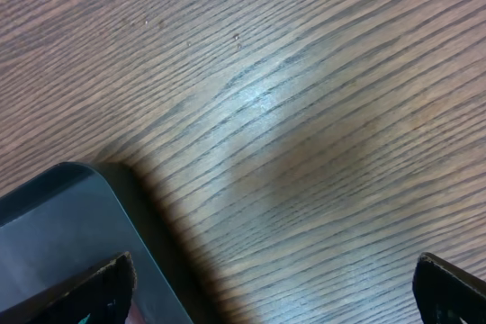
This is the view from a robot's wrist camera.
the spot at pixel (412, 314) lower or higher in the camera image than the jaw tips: lower
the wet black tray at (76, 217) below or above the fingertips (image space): above
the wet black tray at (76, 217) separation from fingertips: 19.1 centimetres
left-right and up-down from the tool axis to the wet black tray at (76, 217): left: 14.8 centimetres; down: 5.7 centimetres
